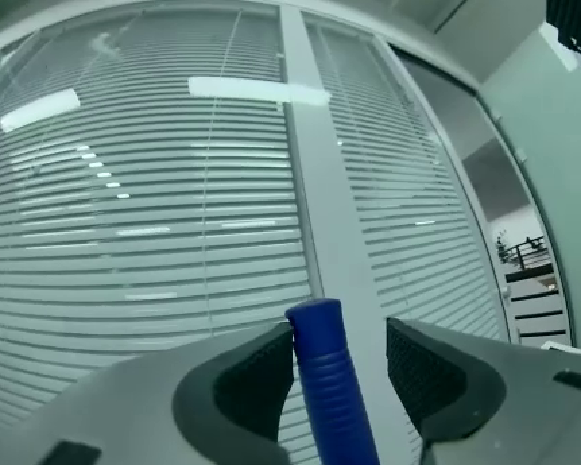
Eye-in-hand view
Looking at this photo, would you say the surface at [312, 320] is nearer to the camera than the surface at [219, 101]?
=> yes
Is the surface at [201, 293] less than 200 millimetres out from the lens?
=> no
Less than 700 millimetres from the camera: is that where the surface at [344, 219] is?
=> yes
